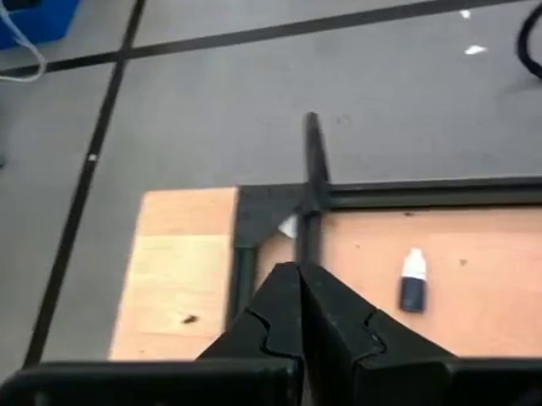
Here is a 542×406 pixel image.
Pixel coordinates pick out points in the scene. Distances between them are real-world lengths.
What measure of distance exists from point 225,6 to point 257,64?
43.8 centimetres

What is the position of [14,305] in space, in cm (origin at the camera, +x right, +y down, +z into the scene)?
(-93.3, 37.2, 140.3)

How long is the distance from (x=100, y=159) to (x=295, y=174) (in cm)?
83.9

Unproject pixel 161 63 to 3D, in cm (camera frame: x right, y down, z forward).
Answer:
(-50.1, -63.4, 179.1)

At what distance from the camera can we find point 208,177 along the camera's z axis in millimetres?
1457

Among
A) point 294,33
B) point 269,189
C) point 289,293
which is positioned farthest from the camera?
point 294,33

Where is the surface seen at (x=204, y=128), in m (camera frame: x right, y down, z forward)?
(-0.263, -0.291, 1.560)

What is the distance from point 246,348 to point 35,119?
215.1 cm

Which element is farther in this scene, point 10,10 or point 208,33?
point 10,10

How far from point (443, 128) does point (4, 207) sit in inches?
68.28

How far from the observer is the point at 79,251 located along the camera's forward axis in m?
1.455

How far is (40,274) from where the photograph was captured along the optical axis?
1434mm

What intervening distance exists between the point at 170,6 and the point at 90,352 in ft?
5.300

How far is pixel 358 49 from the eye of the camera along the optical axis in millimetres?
1527

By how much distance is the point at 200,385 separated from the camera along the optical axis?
0.035m

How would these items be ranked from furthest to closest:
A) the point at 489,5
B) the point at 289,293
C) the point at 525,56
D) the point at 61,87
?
the point at 61,87 > the point at 489,5 > the point at 525,56 > the point at 289,293

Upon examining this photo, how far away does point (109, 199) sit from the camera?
152.6 centimetres

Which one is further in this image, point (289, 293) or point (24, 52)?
point (24, 52)

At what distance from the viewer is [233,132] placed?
4.973 ft

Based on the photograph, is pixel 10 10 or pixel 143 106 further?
pixel 10 10

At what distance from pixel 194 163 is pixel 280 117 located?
0.366m

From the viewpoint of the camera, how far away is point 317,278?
9.2 cm

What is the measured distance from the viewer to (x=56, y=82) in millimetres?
1923
